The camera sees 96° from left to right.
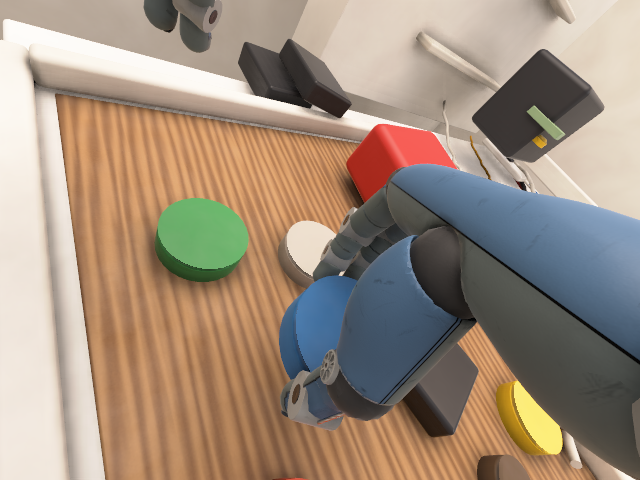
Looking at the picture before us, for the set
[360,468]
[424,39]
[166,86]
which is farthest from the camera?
[424,39]

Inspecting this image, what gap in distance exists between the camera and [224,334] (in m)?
0.342

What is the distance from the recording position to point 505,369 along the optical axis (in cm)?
57.5

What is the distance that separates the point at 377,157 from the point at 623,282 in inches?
20.83

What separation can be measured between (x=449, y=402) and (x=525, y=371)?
0.391m

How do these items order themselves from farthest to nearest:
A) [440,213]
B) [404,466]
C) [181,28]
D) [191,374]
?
1. [404,466]
2. [191,374]
3. [181,28]
4. [440,213]

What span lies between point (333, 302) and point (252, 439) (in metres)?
0.175

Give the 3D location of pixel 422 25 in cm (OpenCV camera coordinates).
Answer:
(32.2, -67.3, 90.8)

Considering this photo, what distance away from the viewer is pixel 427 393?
1.268 ft

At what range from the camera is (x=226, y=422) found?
11.59 inches

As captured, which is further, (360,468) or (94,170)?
(94,170)

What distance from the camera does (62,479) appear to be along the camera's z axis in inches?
8.11

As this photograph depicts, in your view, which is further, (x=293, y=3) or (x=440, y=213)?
(x=293, y=3)

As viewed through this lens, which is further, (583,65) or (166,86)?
(583,65)

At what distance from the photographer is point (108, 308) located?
0.980ft

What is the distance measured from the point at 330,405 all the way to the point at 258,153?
0.500 metres

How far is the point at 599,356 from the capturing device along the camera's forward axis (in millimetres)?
61

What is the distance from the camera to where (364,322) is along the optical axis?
0.406ft

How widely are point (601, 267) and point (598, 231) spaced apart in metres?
0.013

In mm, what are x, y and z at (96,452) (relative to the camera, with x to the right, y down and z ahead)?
(-185, 176, 240)

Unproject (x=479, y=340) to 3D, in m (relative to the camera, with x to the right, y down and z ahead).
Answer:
(0.323, 0.203, 0.586)

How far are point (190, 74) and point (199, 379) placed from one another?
1.952ft

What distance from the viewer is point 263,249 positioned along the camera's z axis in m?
0.441
